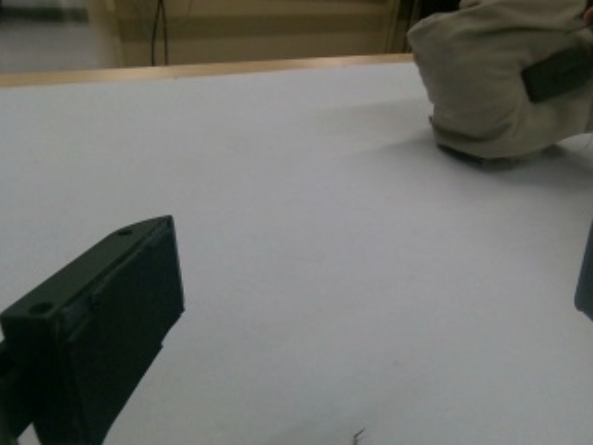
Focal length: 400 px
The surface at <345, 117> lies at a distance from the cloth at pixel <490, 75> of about 13.4 cm.
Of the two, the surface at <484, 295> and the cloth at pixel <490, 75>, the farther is the cloth at pixel <490, 75>.
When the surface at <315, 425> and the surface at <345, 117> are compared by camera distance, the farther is the surface at <345, 117>.
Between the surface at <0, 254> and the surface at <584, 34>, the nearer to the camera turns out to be the surface at <0, 254>.
